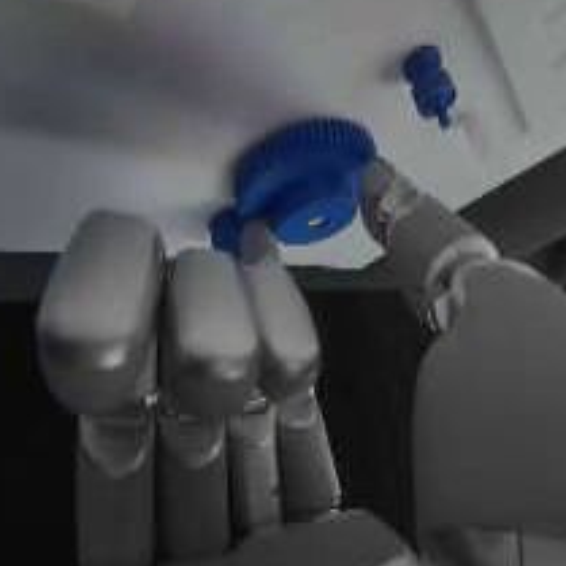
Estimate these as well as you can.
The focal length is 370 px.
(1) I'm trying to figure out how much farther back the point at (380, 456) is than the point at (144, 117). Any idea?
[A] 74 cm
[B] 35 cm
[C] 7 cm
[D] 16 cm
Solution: A
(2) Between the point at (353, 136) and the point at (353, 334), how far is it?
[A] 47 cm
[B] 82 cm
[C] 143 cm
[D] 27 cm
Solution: B
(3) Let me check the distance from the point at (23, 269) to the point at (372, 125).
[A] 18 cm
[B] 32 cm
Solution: A
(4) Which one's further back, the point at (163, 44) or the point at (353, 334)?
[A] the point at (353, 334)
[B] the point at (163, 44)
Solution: A
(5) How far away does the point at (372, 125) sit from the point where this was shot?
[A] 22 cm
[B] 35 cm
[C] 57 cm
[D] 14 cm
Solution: D
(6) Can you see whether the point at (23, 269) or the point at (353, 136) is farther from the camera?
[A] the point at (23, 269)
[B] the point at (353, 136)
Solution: A
